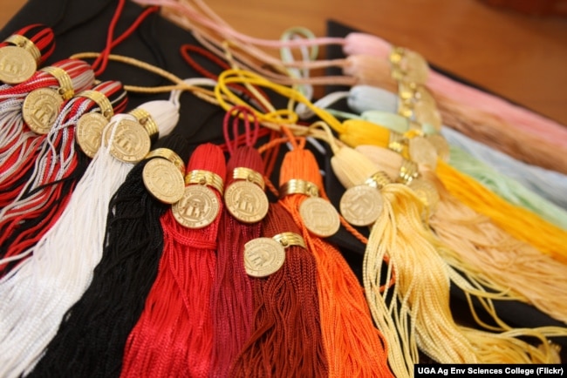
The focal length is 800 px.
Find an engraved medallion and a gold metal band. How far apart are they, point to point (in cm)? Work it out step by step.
Engraved medallion: pixel (196, 206), depth ≈ 32.7 cm
Gold metal band: pixel (205, 179), depth ≈ 33.5 cm
Gap across the image ≈ 1.2 cm
Depth gap = 33.5 − 32.7 = 0.8 cm
Total distance = √(gap across the image² + depth gap²) = √(1.2² + 0.8²) = 1.4 cm
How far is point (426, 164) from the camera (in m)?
0.39
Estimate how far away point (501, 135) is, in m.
0.44
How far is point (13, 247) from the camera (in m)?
0.29
